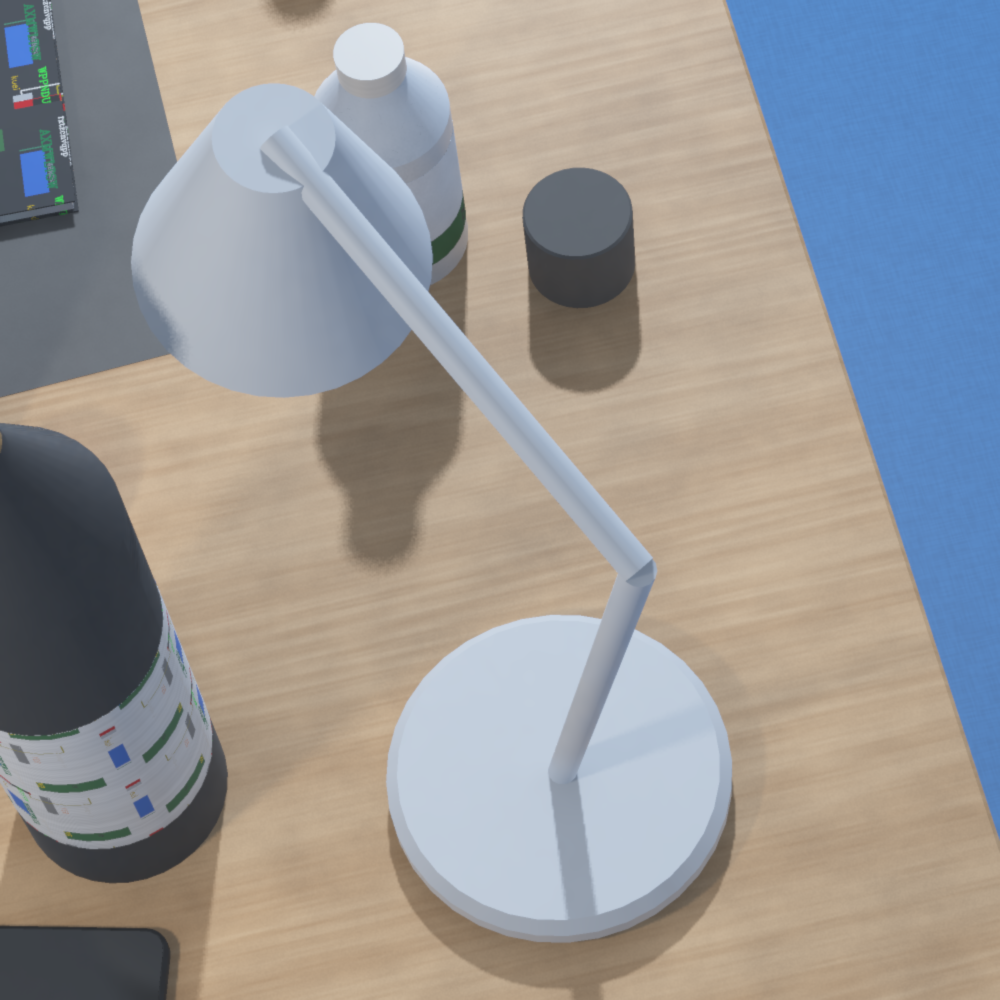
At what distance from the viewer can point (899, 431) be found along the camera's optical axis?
2.263 m

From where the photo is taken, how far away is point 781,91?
2.427 m

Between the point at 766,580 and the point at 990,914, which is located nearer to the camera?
the point at 990,914

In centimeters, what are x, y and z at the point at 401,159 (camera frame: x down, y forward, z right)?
(-14.7, 122.1, -4.2)

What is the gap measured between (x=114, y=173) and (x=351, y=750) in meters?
0.325

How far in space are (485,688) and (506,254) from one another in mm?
229

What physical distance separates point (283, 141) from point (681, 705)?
366mm

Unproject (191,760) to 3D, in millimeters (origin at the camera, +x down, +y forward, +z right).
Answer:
(104, 1134, -123)

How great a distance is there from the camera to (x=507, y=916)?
1144mm

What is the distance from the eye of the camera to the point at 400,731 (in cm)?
118.7

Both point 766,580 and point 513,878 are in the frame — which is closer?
point 513,878

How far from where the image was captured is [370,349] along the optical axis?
0.980 m

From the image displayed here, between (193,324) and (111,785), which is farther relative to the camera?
(111,785)

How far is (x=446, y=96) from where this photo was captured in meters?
1.236

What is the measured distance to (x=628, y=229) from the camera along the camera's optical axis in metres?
1.266

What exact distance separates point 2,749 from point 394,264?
0.906ft

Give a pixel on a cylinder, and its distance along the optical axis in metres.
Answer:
[579,237], 1.264 metres

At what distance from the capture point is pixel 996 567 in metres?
2.200
